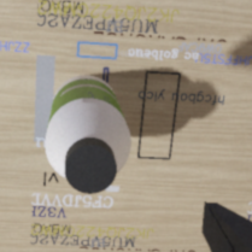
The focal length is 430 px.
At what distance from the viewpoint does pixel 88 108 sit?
272 mm

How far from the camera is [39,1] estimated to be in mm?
340

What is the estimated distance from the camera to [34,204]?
0.393 m

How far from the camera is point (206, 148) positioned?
15.59 inches

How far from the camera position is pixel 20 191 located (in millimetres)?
388
